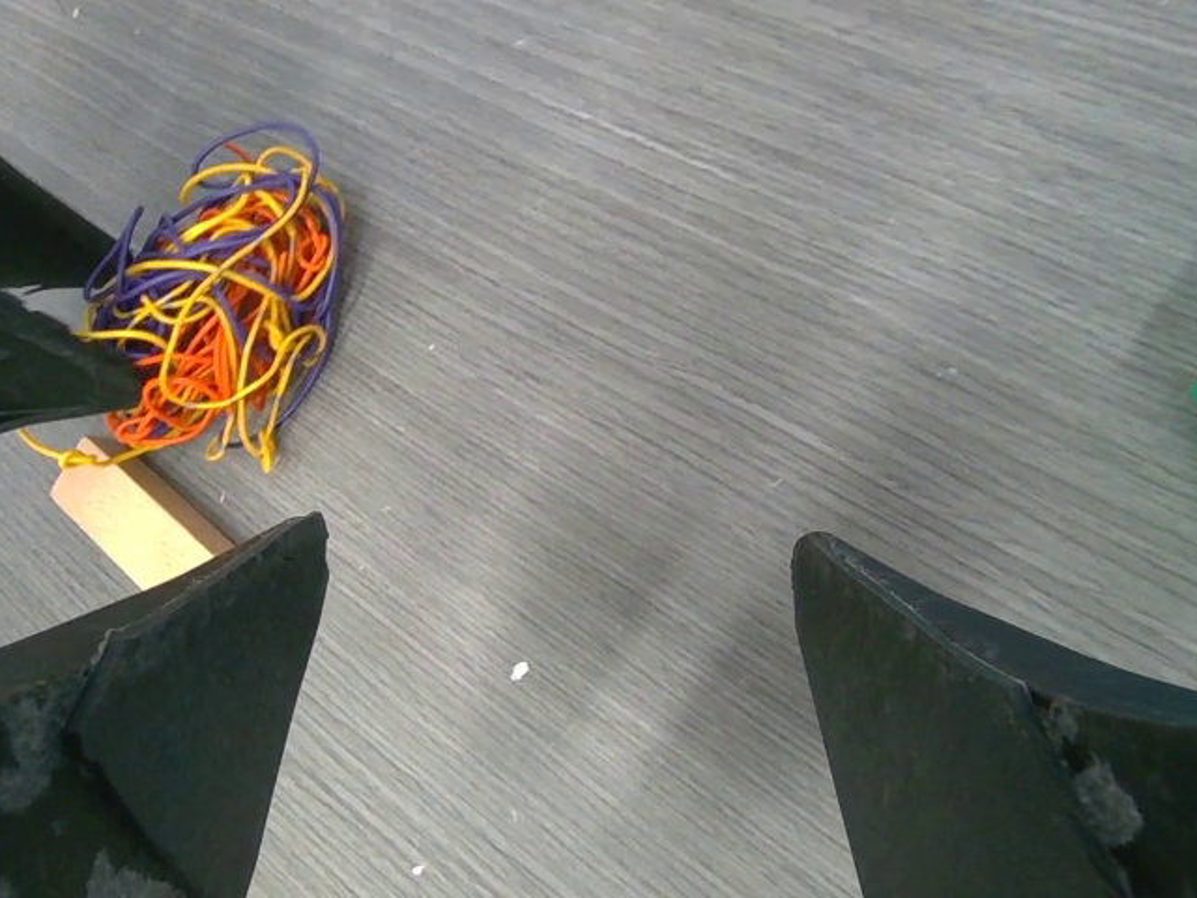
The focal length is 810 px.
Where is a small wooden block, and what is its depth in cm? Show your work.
Location: (128, 509)
Edges: (105, 550), (170, 486)
Apparent span = √((170 - 105)² + (550 - 486)²) = 91 px
Actual span ≈ 2.8 cm
Depth = focal length · actual span / apparent span = 810 · 2.8 / 91 = 24.9 cm
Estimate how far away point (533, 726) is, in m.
0.215
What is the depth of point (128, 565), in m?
0.249
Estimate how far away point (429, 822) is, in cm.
22.1
